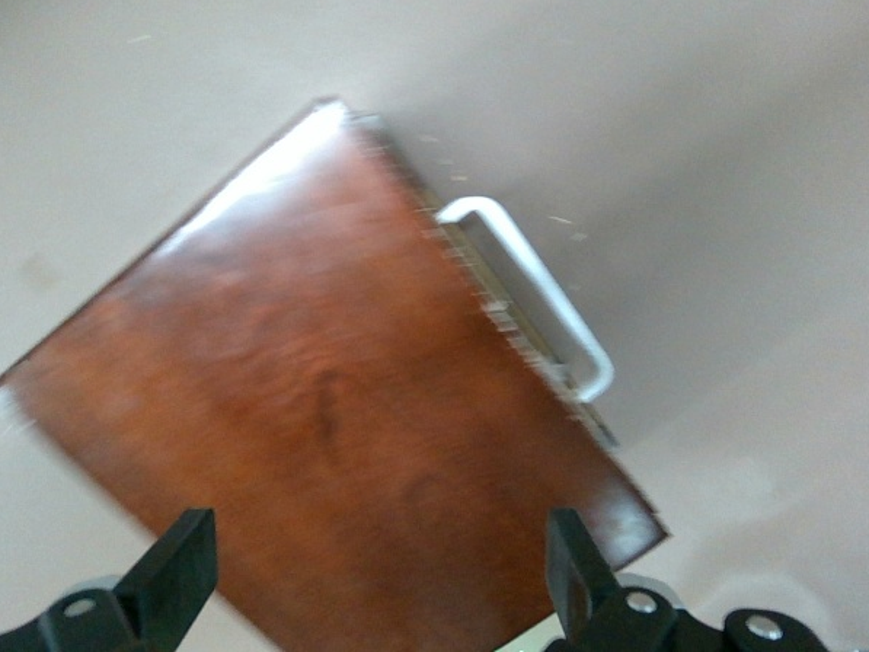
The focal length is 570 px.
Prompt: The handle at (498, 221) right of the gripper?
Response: Yes

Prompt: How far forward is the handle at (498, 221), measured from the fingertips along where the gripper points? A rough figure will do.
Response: About 23 cm, forward only.

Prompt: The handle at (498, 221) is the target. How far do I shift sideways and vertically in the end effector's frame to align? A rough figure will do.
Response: Move 6 cm to the right and 10 cm up.

